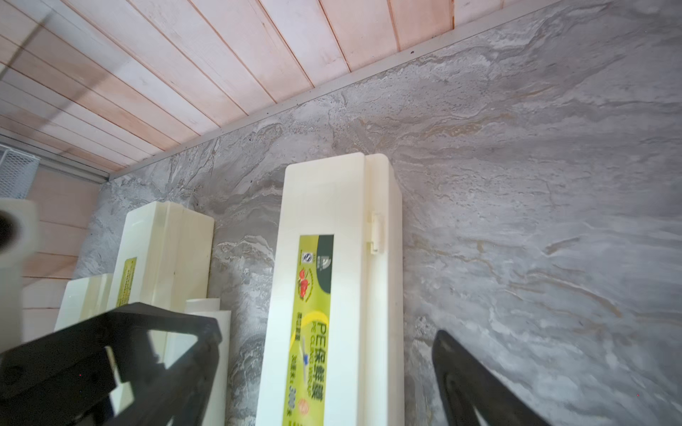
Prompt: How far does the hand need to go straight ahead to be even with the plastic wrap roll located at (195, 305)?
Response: 140 mm

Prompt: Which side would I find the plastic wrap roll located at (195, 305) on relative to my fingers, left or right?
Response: Left

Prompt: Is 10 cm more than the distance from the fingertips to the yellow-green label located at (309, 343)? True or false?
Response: True

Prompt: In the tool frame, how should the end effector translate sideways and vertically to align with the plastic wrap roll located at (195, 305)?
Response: 156 mm to the left, then 131 mm down

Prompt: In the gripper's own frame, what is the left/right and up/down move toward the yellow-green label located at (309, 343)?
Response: 13 mm to the left, then 59 mm down

